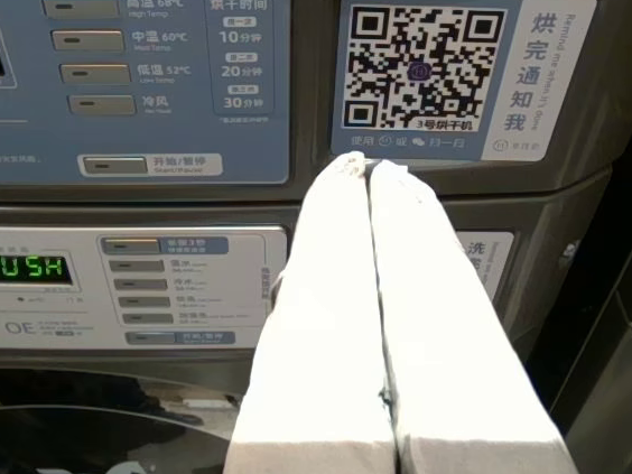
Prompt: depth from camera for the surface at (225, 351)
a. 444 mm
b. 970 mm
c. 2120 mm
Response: a

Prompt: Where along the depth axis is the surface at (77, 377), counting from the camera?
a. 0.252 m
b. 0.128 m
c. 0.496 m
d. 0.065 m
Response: c

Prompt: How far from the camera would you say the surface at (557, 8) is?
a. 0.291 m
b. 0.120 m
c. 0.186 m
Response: a

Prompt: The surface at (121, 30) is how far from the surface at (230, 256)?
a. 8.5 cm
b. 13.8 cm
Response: b

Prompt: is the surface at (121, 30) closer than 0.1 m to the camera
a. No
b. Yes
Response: a

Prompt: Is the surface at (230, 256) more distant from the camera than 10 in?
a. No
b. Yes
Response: b

